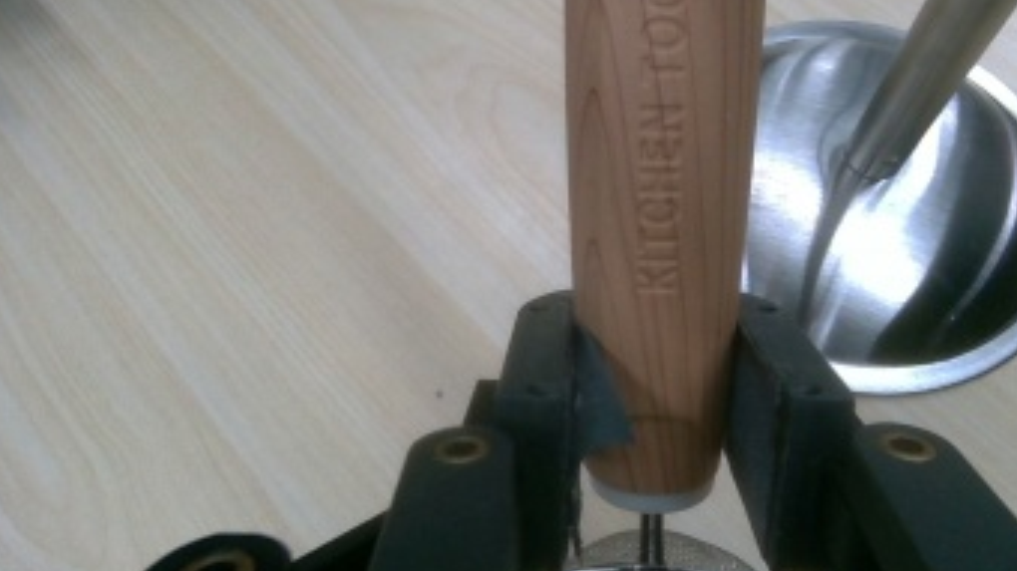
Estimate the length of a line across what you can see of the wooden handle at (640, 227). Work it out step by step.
Actual size ≈ 2.3 cm
Edge pixels: (572, 227), (743, 227)
Size in pixels = 743 - 572 = 171 px
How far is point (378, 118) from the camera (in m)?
0.243
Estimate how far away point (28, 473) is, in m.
0.204
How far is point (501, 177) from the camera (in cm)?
23.2
